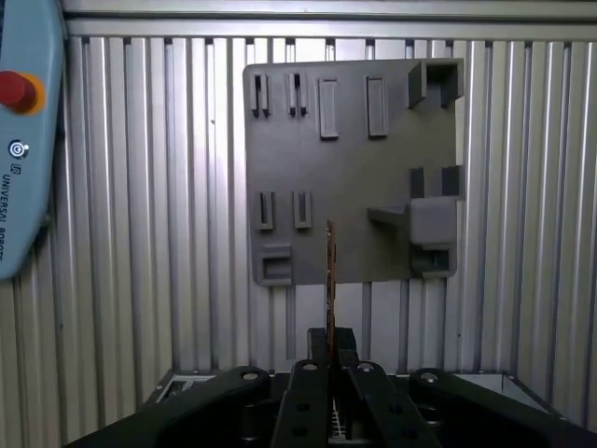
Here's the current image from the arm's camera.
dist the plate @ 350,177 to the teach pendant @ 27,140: 29.7 cm
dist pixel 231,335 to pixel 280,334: 5.0 cm
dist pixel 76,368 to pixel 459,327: 39.9 cm
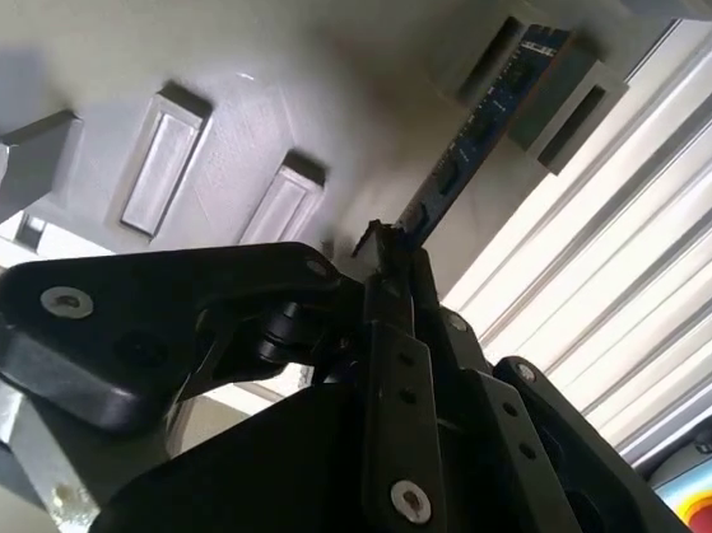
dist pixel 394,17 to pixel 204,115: 7.2 cm
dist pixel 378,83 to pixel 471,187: 5.3 cm
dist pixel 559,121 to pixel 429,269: 7.2 cm
